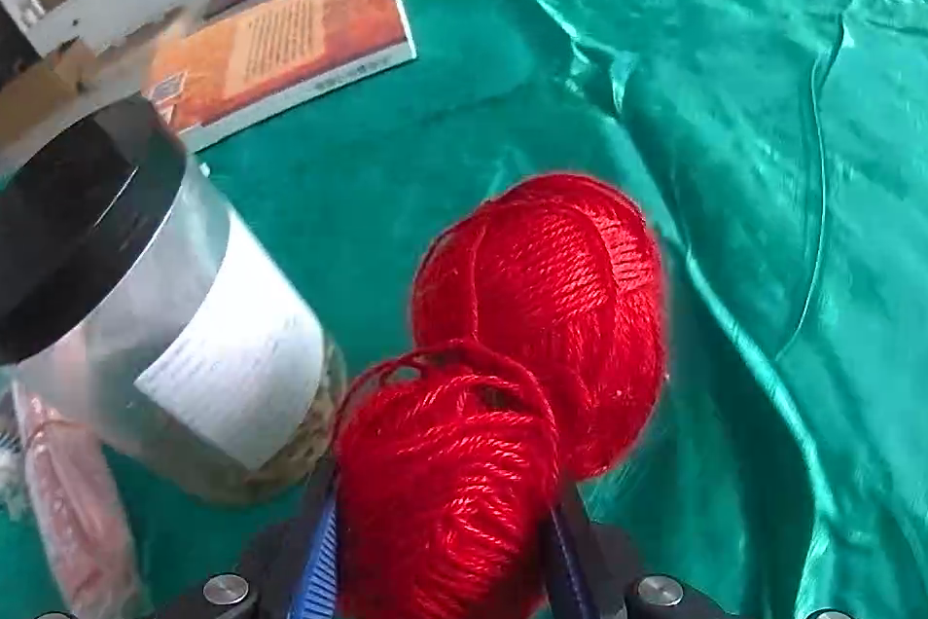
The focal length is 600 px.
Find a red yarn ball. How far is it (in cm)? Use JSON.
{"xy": [549, 275], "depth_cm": 12.0}
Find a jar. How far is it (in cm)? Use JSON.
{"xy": [105, 275], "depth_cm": 11.2}
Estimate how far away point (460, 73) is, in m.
0.30
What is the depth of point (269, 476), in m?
0.17
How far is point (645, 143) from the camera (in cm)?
23.2
